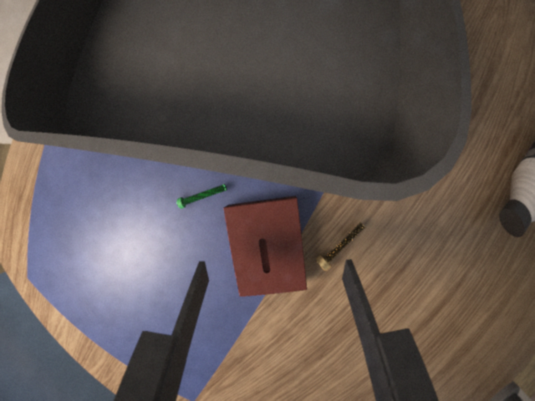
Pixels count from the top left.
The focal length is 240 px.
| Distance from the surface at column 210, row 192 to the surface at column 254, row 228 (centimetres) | 3.8 |
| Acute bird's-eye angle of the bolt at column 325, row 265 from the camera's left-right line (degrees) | 46 |
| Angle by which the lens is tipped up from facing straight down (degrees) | 7 |
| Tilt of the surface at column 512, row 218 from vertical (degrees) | 0 |
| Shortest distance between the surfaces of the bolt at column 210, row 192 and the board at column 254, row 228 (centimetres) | 0.9 |
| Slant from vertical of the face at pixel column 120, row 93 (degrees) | 90 |
